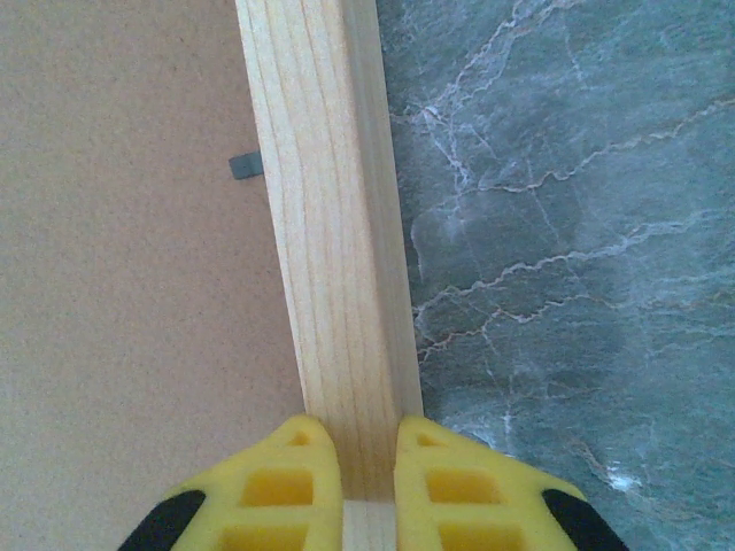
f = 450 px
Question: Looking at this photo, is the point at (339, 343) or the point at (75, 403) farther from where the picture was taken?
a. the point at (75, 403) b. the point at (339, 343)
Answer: a. the point at (75, 403)

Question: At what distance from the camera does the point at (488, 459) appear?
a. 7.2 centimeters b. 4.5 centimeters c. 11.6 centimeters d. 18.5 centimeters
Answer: a. 7.2 centimeters

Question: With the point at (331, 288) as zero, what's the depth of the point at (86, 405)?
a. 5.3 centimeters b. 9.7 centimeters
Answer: a. 5.3 centimeters

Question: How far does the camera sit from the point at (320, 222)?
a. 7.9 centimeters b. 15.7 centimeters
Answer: a. 7.9 centimeters

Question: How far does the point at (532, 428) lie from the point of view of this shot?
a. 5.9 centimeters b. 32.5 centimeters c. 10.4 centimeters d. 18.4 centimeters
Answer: c. 10.4 centimeters

